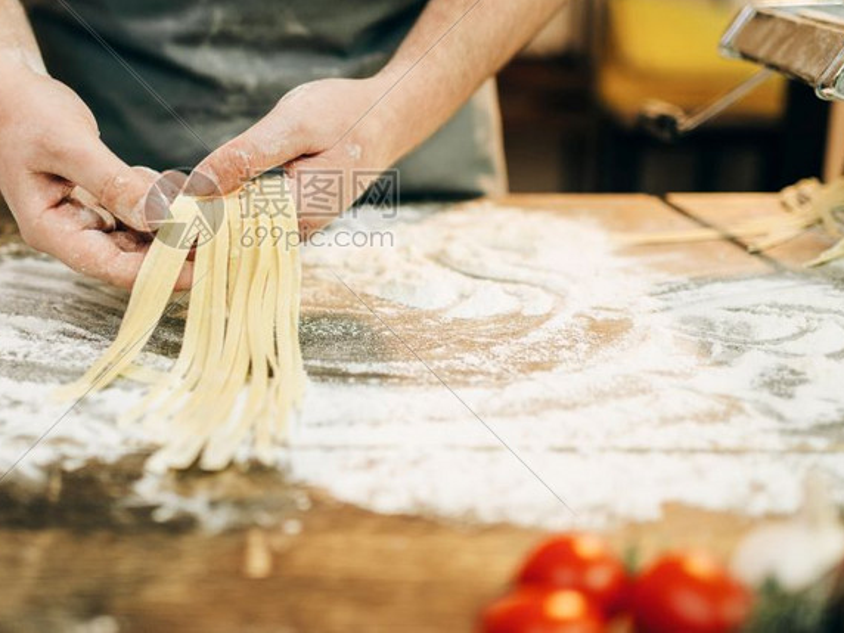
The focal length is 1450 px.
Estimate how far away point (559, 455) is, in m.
0.747
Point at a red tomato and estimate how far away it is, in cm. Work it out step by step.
Location: (579, 570)
Opposite edges: (530, 554), (626, 585)
Size in pixels = √((626 − 530)² + (585 − 554)²) = 101 px
Actual size ≈ 4.4 cm
Distance = focal length × actual size / size in pixels = 1450 × 4.4 / 101 = 63.2 cm
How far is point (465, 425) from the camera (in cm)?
77.4
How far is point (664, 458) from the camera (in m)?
0.745
